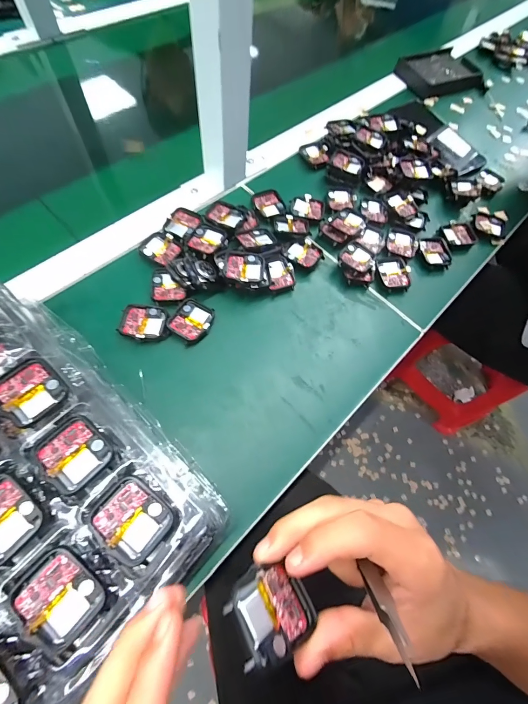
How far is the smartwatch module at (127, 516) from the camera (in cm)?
19.3
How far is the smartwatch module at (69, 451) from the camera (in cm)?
20.3
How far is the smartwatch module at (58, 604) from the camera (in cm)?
17.2
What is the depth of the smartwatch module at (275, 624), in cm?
16.1
